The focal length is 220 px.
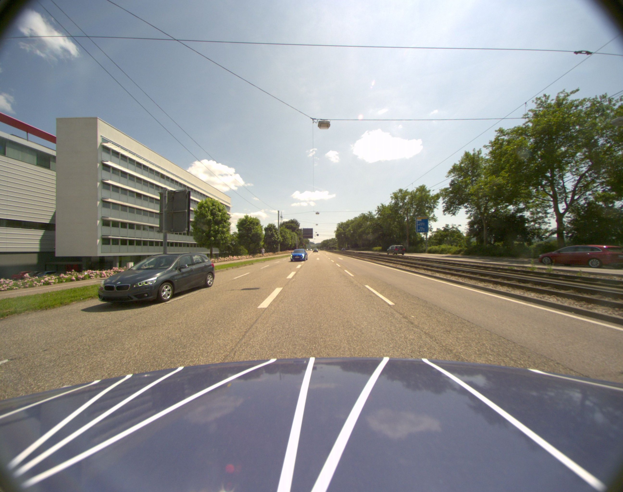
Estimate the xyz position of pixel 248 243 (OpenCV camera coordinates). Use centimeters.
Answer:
(-1139, -83, 3871)

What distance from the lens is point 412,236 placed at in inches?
2640

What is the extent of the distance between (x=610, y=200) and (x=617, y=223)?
385 cm

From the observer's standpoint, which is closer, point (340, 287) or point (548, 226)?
point (340, 287)

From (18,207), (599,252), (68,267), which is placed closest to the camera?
(599,252)

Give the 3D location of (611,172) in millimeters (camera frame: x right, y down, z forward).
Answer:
(25359, -6424, 18578)

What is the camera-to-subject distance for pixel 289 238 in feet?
210

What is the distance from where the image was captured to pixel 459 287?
8.41m

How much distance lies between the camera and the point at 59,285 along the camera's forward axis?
38.1 feet

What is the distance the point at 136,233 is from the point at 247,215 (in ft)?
88.7

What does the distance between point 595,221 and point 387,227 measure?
38.6m

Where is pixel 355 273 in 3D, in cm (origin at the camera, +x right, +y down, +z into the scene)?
(266, 155, 1374)

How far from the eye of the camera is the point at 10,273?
130 ft

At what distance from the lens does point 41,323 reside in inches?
221

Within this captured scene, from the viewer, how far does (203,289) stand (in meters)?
9.74

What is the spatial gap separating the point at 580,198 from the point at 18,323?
41.4m

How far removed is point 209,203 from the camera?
27.0 m

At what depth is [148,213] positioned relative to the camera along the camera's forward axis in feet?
165

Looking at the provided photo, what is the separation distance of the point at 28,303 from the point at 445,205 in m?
41.0

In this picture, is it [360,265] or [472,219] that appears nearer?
[360,265]

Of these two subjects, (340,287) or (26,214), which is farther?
(26,214)

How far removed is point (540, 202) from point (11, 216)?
8371 centimetres

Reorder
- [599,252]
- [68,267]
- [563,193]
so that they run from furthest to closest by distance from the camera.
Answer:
[68,267], [563,193], [599,252]
